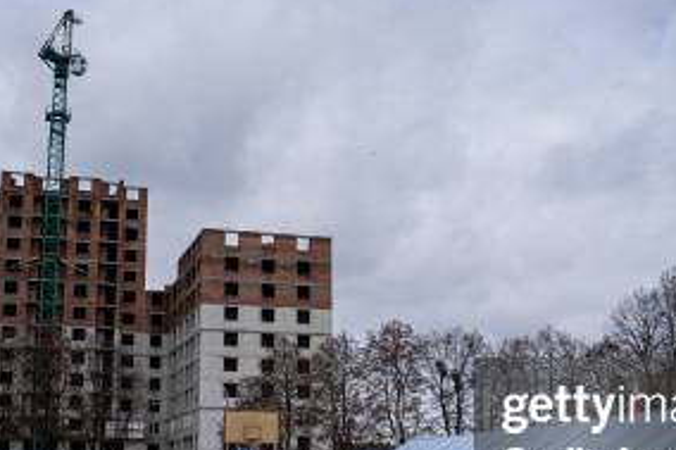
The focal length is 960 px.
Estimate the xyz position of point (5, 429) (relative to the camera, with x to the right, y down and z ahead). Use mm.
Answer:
(-26979, 16686, 77791)

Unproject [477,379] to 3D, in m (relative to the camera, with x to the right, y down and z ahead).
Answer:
(11.38, 12.68, 78.15)

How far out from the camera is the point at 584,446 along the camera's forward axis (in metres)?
26.9

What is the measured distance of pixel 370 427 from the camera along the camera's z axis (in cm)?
7926

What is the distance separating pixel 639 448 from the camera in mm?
24466

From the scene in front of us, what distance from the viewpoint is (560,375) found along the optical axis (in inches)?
2612

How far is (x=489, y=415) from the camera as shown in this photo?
6903cm

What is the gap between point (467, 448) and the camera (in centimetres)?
3388

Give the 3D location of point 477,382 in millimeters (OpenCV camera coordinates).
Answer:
(11341, 12838, 77892)

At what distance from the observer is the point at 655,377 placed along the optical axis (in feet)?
180

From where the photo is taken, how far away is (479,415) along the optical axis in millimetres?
71389

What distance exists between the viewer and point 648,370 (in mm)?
55405
